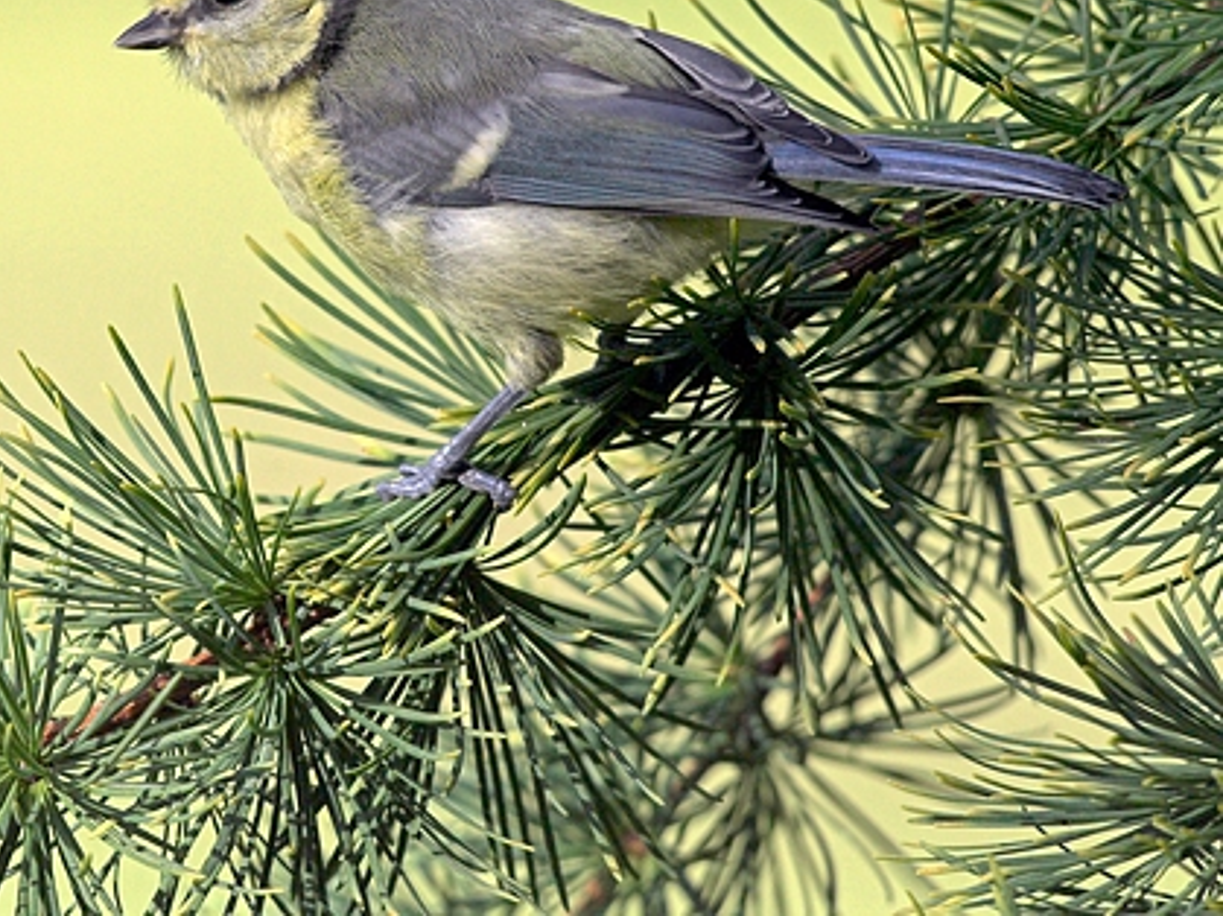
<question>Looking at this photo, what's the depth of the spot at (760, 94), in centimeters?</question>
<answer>33.9</answer>
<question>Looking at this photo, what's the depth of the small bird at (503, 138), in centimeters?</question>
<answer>35.0</answer>
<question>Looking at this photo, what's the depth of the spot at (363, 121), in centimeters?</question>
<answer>35.6</answer>
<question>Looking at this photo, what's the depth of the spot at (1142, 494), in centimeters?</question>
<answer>27.3</answer>
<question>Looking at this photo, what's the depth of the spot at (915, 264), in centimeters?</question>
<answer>29.4</answer>
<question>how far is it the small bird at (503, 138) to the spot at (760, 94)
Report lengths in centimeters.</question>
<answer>3.0</answer>
